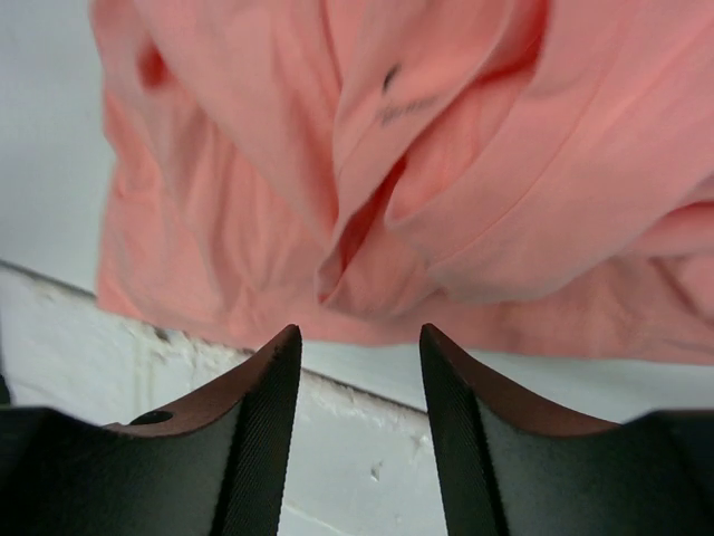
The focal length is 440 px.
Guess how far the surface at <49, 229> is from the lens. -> About 11.5 in
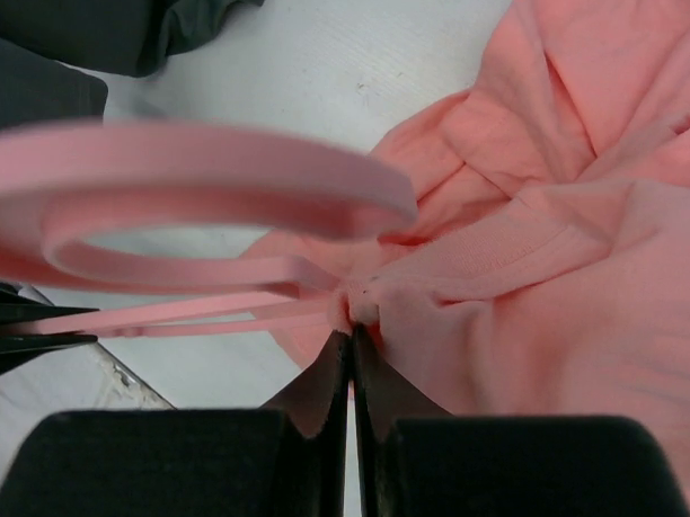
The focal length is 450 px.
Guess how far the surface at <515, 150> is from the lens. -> About 9.7 in
